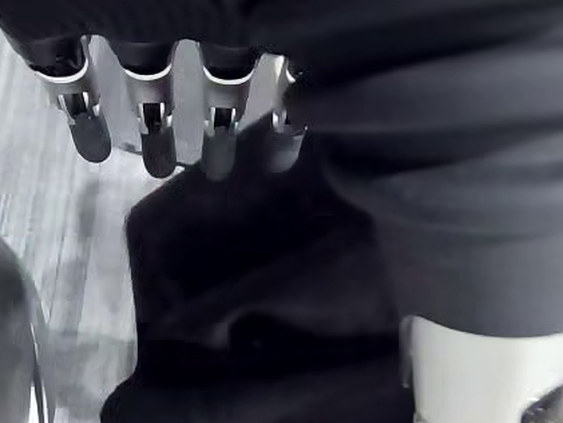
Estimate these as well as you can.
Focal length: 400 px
Relative to the spot at pixel (417, 354), the spot at pixel (55, 280) is further back by 448 mm.
Comparing the spot at pixel (380, 155) and the spot at pixel (221, 155), the more distant object is the spot at pixel (221, 155).
The spot at pixel (380, 155) and the spot at pixel (554, 378) sit about 52 mm from each other.
As the crow flies, the spot at pixel (19, 375) to the spot at pixel (55, 280) is 431 mm.
Weighing the spot at pixel (19, 375) against the spot at pixel (290, 59) for camera distance, the nearer is the spot at pixel (290, 59).
